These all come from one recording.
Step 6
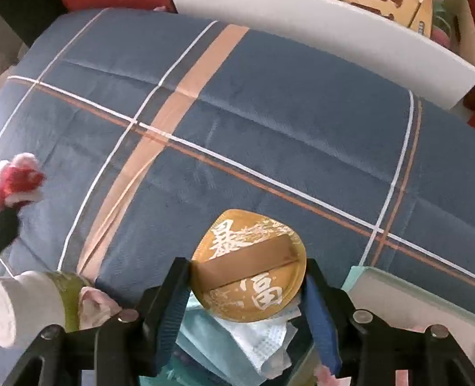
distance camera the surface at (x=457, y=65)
19.8 cm

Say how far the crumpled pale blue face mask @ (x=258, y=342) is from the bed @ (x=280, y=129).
17.0 cm

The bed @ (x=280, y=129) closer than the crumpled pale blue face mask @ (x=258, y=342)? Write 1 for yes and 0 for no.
0

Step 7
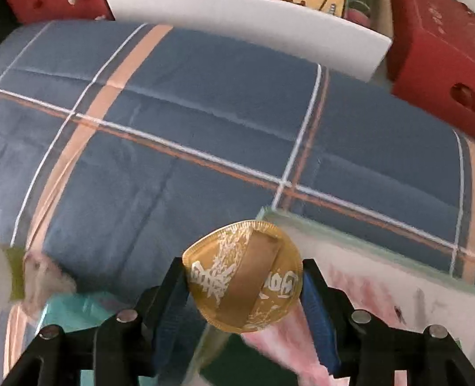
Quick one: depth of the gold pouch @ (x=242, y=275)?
10.9 cm

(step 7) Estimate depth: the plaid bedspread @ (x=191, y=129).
24.9 cm

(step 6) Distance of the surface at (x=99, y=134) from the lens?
24.7 cm

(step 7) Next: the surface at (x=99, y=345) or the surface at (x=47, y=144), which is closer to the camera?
the surface at (x=99, y=345)

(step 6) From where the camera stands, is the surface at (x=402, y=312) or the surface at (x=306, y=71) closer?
the surface at (x=402, y=312)

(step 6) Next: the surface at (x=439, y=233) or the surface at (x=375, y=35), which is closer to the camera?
the surface at (x=439, y=233)

